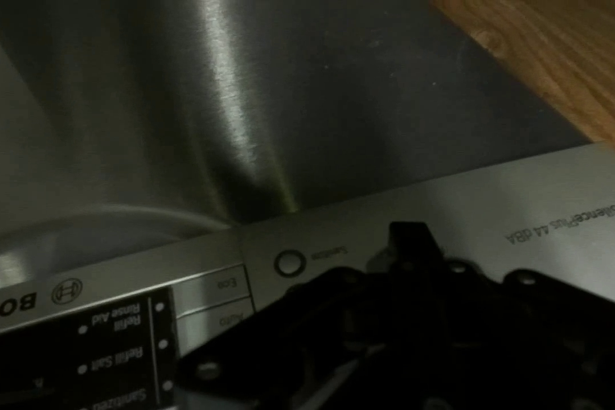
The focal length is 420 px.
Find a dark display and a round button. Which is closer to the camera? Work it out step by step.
Dark display: pixel (89, 360), depth ≈ 15.1 cm
Round button: pixel (289, 265), depth ≈ 17.5 cm
Compare the depths: 15.1 < 17.5
Answer: dark display
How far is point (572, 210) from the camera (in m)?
0.199
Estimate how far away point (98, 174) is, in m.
0.231
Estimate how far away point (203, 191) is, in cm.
22.2
